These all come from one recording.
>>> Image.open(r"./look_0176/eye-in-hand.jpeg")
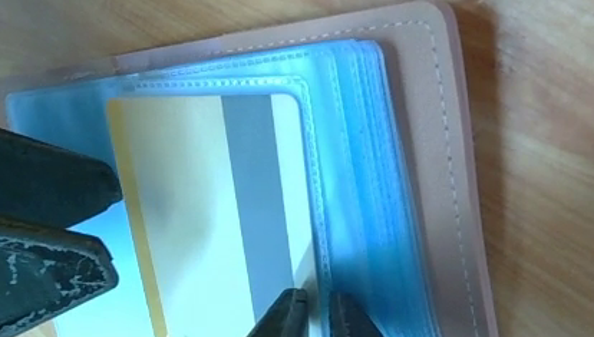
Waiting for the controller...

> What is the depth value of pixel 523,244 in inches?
Approximately 4.9 inches.
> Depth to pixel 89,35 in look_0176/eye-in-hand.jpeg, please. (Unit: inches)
Approximately 7.1 inches.
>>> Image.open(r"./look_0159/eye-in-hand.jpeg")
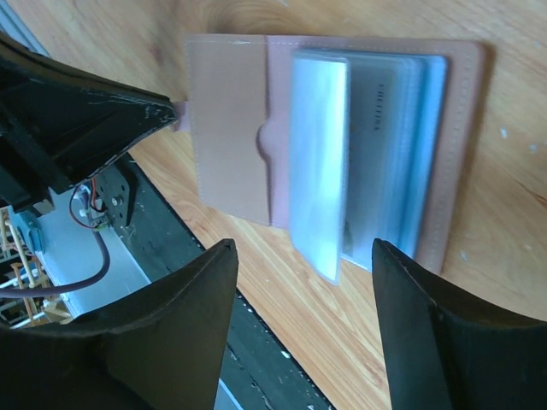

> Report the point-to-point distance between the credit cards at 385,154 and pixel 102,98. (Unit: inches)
It's about 6.5 inches.
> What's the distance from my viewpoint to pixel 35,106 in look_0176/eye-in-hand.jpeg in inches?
Looks like 7.6 inches.
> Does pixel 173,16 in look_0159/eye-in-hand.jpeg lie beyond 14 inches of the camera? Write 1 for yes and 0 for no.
0
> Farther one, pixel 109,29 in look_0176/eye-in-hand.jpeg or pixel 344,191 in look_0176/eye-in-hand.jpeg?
Probably pixel 109,29 in look_0176/eye-in-hand.jpeg.
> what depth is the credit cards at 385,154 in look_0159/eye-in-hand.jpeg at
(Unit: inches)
5.8 inches, roughly.
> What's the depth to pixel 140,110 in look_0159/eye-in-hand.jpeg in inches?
It's about 9.3 inches away.
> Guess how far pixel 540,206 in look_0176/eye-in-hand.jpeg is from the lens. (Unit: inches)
I'd say 4.7 inches.
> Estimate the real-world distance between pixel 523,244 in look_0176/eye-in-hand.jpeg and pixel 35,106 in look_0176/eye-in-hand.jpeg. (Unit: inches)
Straight line: 5.8 inches.
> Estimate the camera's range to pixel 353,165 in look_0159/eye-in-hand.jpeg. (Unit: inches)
About 6.3 inches from the camera.
